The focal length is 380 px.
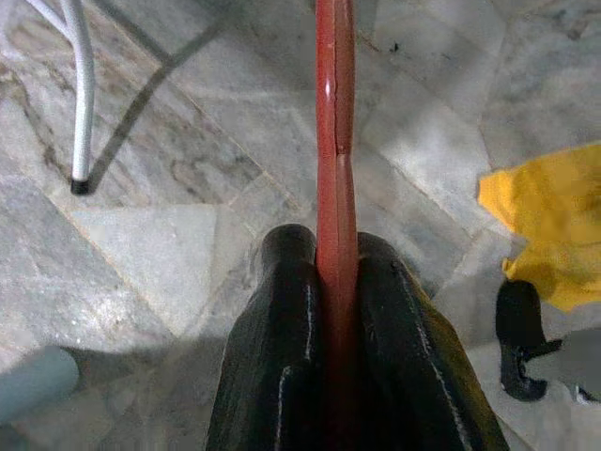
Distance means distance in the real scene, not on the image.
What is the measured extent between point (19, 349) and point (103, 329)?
14.7cm

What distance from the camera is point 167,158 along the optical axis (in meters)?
0.676

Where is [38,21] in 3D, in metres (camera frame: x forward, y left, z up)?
(0.711, 0.496, 0.381)

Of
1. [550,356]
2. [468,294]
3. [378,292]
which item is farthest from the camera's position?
[468,294]

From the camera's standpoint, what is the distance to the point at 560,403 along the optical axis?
64.4cm

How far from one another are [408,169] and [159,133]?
452mm

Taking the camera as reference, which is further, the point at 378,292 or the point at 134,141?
the point at 134,141

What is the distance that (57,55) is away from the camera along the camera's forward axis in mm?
702

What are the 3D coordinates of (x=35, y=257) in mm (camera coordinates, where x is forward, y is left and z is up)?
(660, 468, -57)

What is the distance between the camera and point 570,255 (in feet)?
2.151

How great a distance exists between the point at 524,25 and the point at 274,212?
58.3 cm

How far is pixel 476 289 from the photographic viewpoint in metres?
0.657

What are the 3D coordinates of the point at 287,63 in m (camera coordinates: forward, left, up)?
(0.697, 0.030, 0.296)

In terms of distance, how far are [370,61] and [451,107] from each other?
17.0 cm

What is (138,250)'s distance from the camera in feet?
2.160

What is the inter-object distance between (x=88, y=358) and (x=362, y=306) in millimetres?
717

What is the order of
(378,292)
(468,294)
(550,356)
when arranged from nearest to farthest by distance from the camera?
(378,292)
(550,356)
(468,294)

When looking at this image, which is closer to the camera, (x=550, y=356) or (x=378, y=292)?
(x=378, y=292)

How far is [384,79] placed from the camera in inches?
27.46

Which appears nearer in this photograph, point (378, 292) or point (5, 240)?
point (378, 292)

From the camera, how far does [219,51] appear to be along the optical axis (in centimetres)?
69.9

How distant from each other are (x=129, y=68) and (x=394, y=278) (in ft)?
2.535

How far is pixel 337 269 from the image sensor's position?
7.0 centimetres
